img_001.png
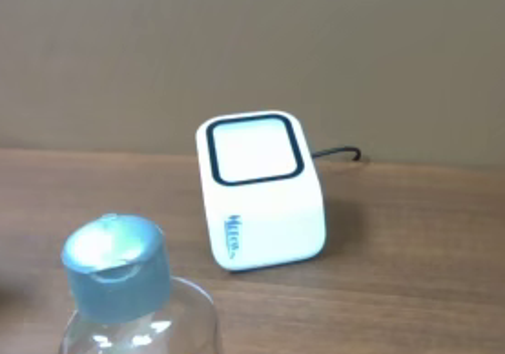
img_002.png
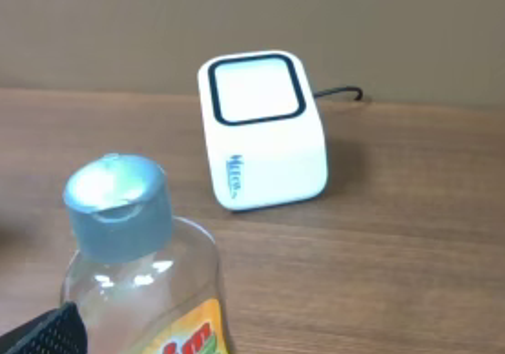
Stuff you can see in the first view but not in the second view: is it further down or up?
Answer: Up.
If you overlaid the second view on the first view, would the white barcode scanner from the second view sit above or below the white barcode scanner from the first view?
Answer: Above.
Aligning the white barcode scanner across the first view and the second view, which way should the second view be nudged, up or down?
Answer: Down.
